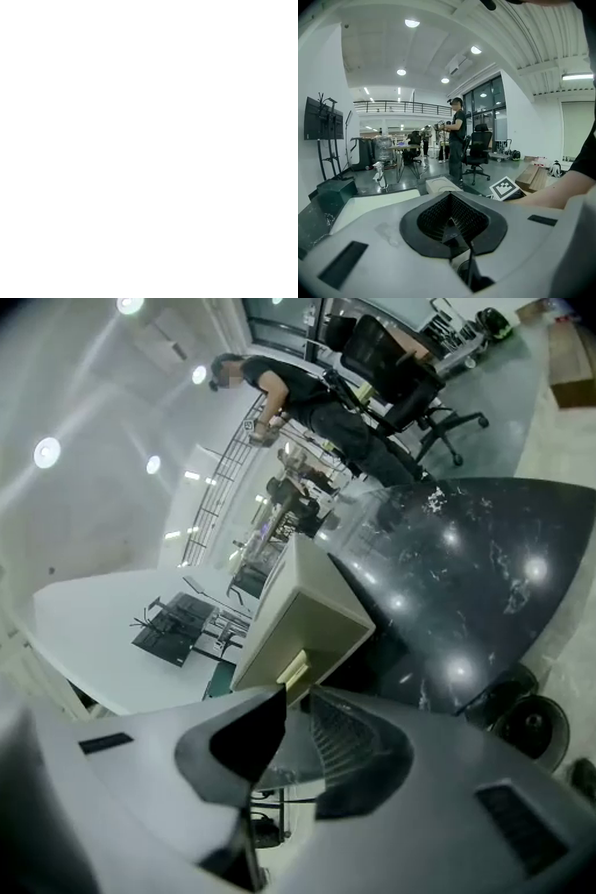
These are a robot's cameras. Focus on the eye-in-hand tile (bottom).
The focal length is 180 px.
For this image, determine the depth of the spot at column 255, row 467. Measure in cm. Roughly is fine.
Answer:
Approximately 446 centimeters.
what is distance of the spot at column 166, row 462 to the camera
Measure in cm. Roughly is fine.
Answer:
Approximately 378 centimeters.
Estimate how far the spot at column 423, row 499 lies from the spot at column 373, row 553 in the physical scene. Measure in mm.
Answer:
Approximately 75 millimeters.
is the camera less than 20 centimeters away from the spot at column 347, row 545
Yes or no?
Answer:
No.
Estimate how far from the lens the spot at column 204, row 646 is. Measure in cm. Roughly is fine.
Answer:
Approximately 205 centimeters.
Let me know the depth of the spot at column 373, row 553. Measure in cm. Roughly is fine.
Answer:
Approximately 18 centimeters.
